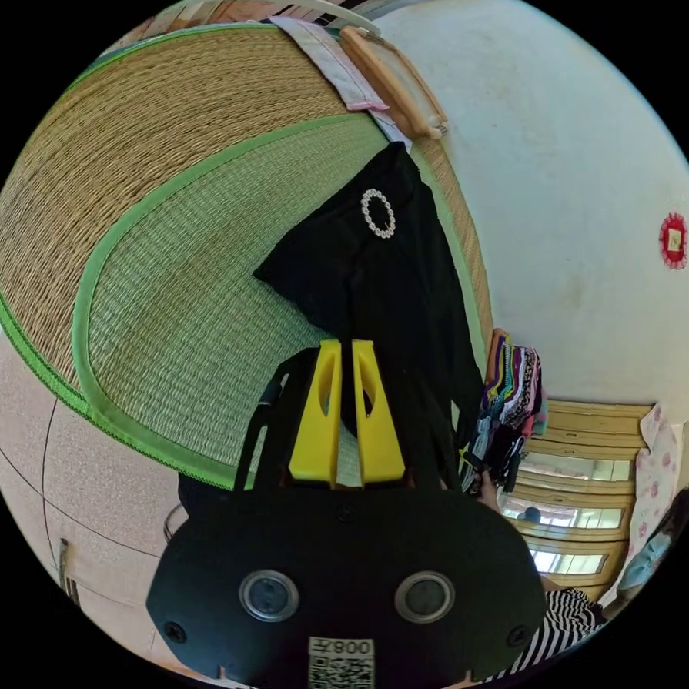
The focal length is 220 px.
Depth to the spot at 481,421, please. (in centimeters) 105.8 centimeters
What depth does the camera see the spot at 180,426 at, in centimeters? 14.9 centimeters
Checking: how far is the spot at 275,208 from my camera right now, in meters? 0.207 meters
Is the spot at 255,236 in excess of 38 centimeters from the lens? no
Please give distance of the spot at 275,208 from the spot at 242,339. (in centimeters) 14.8 centimeters
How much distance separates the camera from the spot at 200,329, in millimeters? 165 millimeters
